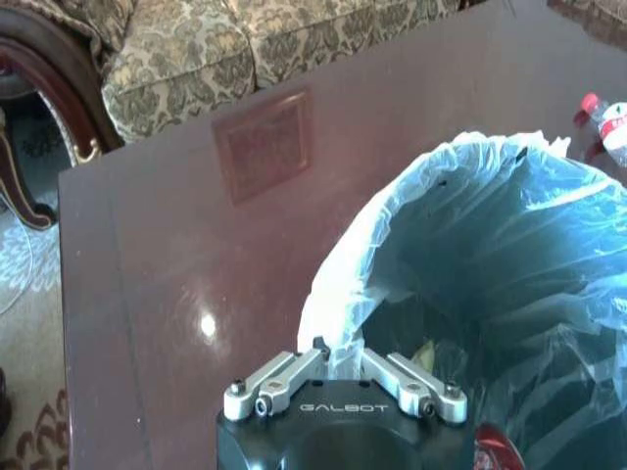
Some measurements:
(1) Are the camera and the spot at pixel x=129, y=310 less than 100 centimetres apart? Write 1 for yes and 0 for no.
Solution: 1
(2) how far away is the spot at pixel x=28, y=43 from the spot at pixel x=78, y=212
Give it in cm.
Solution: Approx. 55.1 centimetres.
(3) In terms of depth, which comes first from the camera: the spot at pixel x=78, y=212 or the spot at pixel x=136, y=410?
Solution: The spot at pixel x=136, y=410.
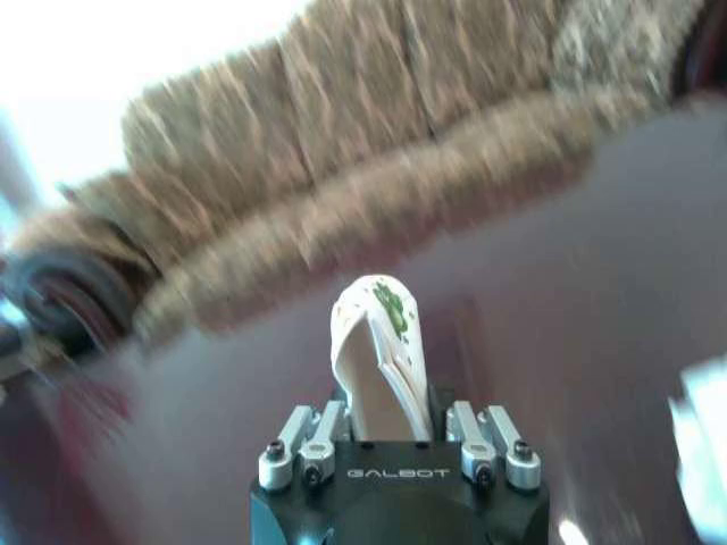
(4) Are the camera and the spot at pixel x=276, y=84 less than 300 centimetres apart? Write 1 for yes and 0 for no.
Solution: 1
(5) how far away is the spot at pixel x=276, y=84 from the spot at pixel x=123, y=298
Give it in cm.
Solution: Approx. 84.7 centimetres.
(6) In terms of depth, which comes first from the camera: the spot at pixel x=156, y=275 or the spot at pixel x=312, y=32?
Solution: The spot at pixel x=156, y=275.
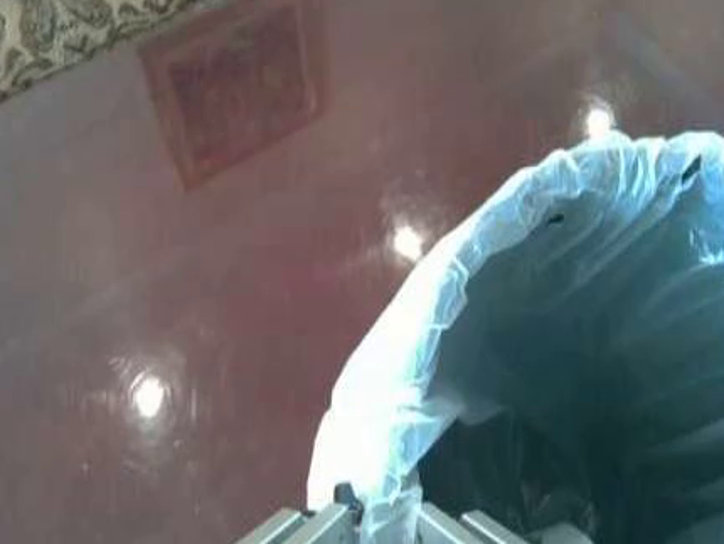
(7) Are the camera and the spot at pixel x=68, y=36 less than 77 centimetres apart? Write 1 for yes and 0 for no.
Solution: 0
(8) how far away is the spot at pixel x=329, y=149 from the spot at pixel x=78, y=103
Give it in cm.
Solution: Approx. 34.5 centimetres.
